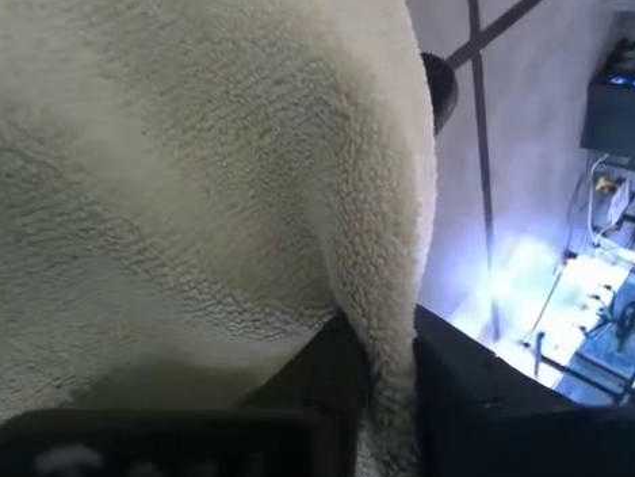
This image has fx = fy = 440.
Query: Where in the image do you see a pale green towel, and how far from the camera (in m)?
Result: (x=386, y=301), 0.09 m
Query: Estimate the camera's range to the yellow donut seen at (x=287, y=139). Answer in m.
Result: The camera can't see the yellow donut from here.
